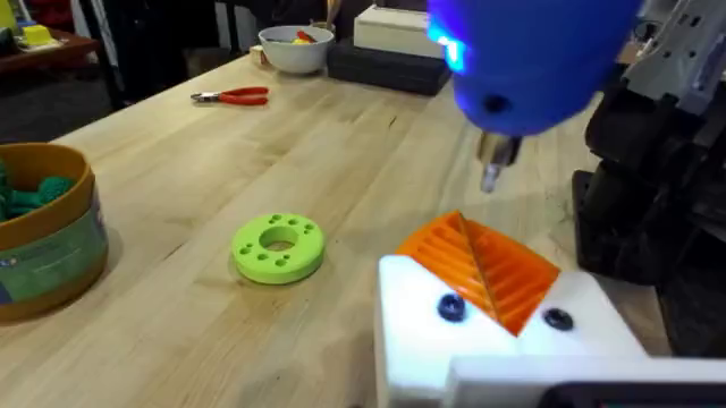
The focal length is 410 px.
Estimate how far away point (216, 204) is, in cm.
47.9
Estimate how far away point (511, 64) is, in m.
0.083
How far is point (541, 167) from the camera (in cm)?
58.2
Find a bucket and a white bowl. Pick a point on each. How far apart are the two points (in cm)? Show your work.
Bucket: at (47, 245), depth ≈ 31.3 cm
White bowl: at (294, 48), depth ≈ 79.3 cm
Difference across the image ≈ 35.4 cm
Depth difference = 79.3 - 31.3 = 48.0 cm
Straight-line distance = sqrt(difference across the image^2 + depth difference^2) = sqrt(35.4^2 + 48.0^2) = 59.6 cm
